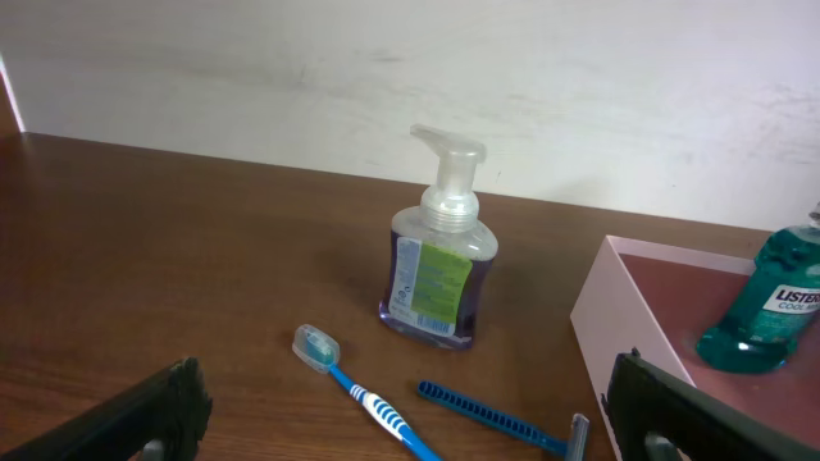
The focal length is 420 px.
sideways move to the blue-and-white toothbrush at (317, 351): left: 6.8 cm
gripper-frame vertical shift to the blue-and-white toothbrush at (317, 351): down: 13.7 cm
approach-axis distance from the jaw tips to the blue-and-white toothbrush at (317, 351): 15.9 cm
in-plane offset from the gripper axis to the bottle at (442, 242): right: 2.2 cm / down: 6.3 cm
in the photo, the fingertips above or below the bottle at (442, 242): below
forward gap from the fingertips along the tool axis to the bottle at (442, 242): 18.8 cm
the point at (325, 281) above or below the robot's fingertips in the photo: above
